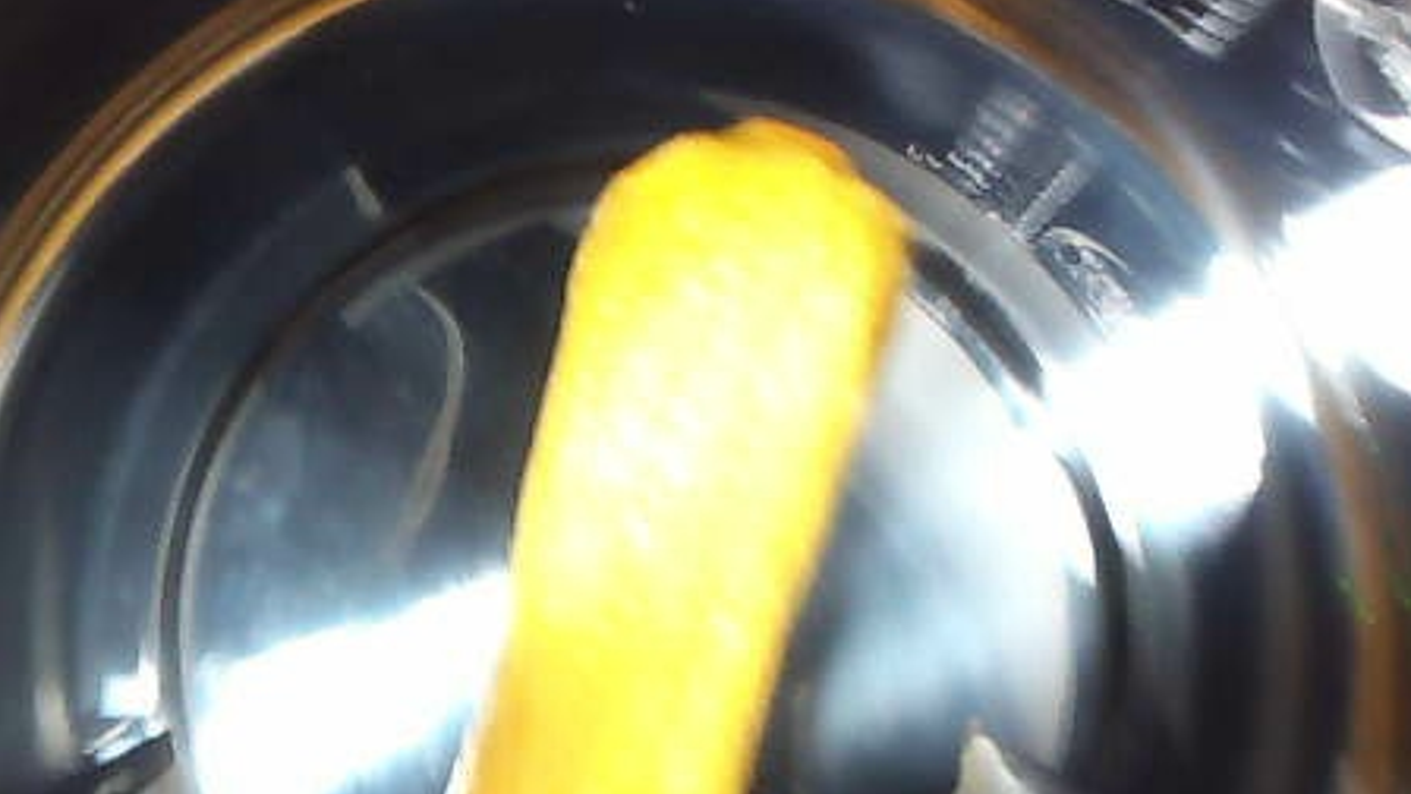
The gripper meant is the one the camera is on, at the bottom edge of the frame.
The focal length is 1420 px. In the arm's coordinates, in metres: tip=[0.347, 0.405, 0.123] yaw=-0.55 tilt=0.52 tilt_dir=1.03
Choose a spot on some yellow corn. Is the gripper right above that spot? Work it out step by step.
Yellow corn: at (659, 656)
Going straight down, the gripper lands at: (570, 761)
Offset right in the image ≈ 0.010 m
Offset up in the image ≈ 0.011 m
Image right, in the arm's axes = (cos(yaw), sin(yaw)) = (cos(-0.55), sin(-0.55)) = (0.853, -0.523)
Image up, in the arm's axes = (-sin(yaw), cos(yaw)) = (0.523, 0.853)
Move = offset right * image right + offset up * image up = 0.010 * (0.853, -0.523) + 0.011 * (0.523, 0.853) = (0.014, 0.004) m
Goal = tip + move = (0.347, 0.405) + (0.014, 0.004) = (0.361, 0.409) m
Distance to move = sqrt(0.014^2 + 0.004^2) = 0.015 m
Lined up (within 0.02 m)? 0.015 < 0.02, so yes
